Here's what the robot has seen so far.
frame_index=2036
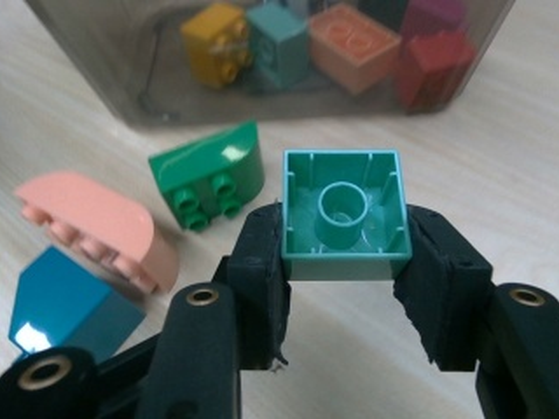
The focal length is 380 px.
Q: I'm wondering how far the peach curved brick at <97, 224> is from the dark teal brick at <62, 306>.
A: It comes to 0.031 metres.
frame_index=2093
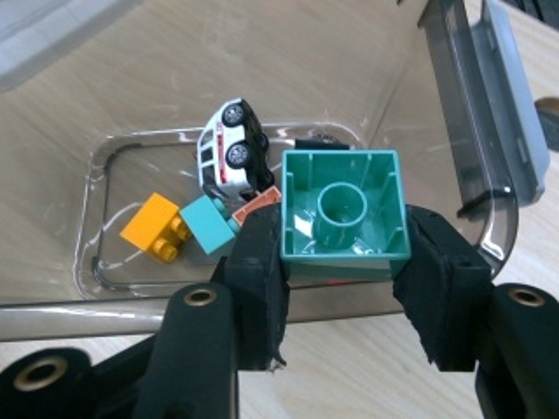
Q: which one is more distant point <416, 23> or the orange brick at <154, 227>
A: The orange brick at <154, 227> is further away.
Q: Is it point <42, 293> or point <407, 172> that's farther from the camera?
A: point <42, 293>
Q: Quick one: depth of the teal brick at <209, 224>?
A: It's 0.220 metres away.
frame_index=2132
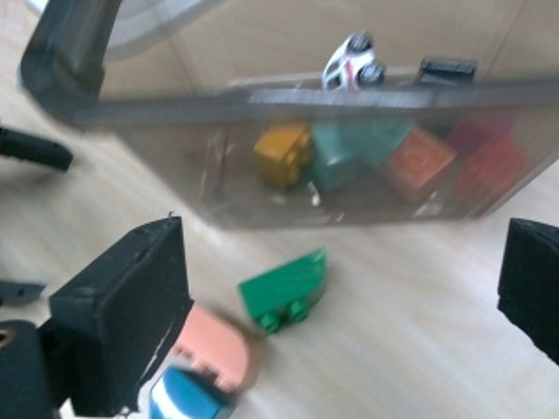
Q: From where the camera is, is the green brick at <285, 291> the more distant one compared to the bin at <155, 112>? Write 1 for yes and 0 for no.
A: 1
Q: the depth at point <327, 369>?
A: The depth is 0.199 metres.
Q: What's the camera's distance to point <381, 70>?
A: Close to 0.224 metres.
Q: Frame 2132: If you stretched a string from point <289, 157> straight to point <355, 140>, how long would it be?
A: I get 0.029 metres.
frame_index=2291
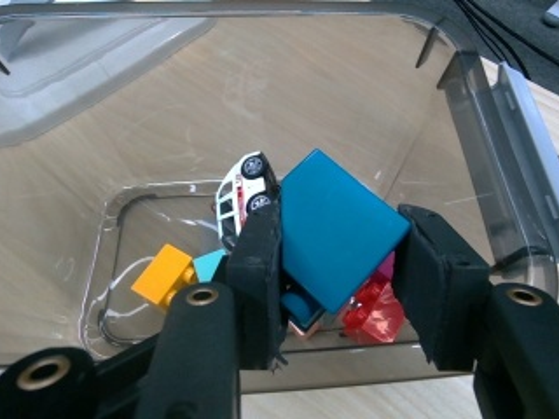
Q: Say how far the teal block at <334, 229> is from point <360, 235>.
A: Somewhere around 0.006 metres.
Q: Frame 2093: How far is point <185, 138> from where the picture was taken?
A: Close to 0.278 metres.
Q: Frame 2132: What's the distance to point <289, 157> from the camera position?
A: It's 0.158 metres away.
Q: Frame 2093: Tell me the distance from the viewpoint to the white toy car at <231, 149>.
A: Maybe 0.224 metres.
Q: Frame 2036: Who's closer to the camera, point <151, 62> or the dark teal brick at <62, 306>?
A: The dark teal brick at <62, 306> is nearer the lens.
